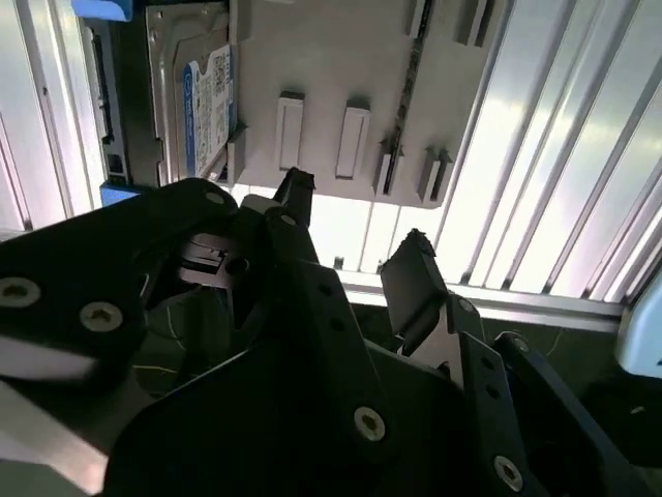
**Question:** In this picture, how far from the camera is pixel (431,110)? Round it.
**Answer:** Somewhere near 29 cm.

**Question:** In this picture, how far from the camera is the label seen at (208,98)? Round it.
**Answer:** Somewhere near 21 cm.

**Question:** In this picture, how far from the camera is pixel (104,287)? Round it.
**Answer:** Somewhere near 7 cm.

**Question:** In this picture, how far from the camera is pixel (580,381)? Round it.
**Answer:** Somewhere near 44 cm.

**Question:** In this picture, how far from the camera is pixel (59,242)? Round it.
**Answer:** Somewhere near 7 cm.

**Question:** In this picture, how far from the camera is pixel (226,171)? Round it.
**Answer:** Somewhere near 28 cm.

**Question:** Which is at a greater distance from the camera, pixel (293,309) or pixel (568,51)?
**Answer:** pixel (568,51)

